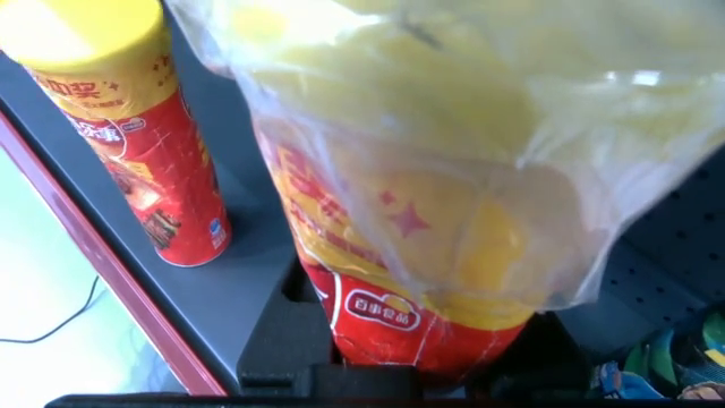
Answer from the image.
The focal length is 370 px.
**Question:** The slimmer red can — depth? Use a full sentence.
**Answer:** The slimmer red can is at a depth of 21.0 cm.

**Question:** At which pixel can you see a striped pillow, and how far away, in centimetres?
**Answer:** There isn't a striped pillow in this view.

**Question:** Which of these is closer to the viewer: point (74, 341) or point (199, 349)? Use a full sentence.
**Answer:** Between point (74, 341) and point (199, 349), the one closer to the camera is point (199, 349).

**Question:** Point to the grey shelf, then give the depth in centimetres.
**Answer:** (247, 232), 36.7 cm

